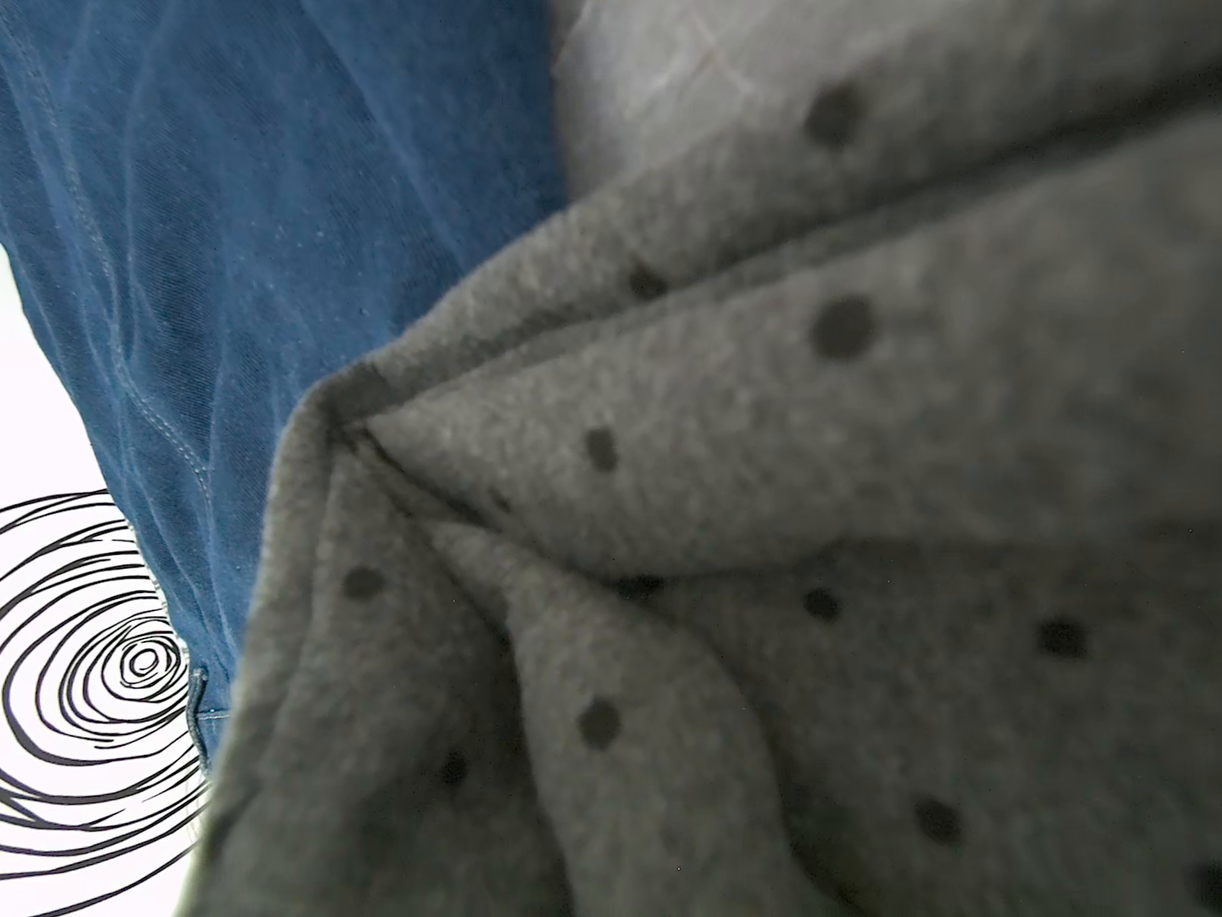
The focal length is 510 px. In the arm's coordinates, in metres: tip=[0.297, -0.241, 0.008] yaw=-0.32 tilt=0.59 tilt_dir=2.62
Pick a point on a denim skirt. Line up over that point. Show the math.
Denim skirt: pixel (246, 198)
Where the gripper would land: (617, 750)
Gap right in the picture ≈ -0.087 m
Gap up in the picture ≈ 0.091 m
Picture right, in the arm's axes = (cos(yaw), sin(yaw)) = (cos(-0.32), sin(-0.32)) = (0.949, -0.315)
Picture up, in the arm's axes = (-sin(yaw), cos(yaw)) = (0.315, 0.949)
Move = gap right · picture right + gap up · picture up = -0.087 · (0.949, -0.315) + 0.091 · (0.315, 0.949) = (-0.054, 0.114) m
Goal = tip + move = (0.297, -0.241) + (-0.054, 0.114) = (0.243, -0.127) m
Distance to move = √((-0.054)² + 0.114²) = 0.126 m
Lined up to begin with (within 0.02 m)? 0.126 ≥ 0.02, so no
